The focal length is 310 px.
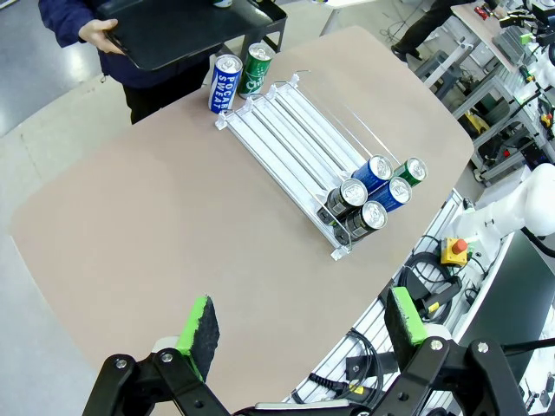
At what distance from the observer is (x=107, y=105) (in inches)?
60.07

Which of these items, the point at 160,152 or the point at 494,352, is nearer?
the point at 494,352

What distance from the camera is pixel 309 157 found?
67.5 cm

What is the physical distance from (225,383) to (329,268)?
295 mm

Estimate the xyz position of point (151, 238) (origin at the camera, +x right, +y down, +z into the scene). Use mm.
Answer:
(-223, 48, 528)

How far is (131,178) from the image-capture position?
55.2cm

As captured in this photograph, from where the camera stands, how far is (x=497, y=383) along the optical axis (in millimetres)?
68

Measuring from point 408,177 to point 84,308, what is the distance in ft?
2.113

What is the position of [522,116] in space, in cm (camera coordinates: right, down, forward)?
(154.2, -59.9, 147.6)

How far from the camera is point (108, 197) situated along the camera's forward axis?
527 mm

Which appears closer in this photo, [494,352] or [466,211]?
[494,352]

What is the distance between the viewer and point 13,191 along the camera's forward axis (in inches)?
47.71

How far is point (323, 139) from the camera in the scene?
27.72 inches

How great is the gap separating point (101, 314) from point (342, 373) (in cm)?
55.7

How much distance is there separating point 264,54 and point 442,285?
0.792m

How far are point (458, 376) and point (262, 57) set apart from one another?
2.034 feet

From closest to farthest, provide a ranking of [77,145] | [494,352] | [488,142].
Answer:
[494,352] < [77,145] < [488,142]

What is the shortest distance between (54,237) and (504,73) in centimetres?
238.0

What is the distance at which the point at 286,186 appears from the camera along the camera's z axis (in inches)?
24.84

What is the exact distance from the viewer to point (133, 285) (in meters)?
0.492

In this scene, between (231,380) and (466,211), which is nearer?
(231,380)

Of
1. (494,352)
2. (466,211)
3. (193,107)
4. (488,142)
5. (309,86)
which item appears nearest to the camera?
(494,352)

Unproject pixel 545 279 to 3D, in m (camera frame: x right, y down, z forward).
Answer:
(1.098, 0.277, 0.926)
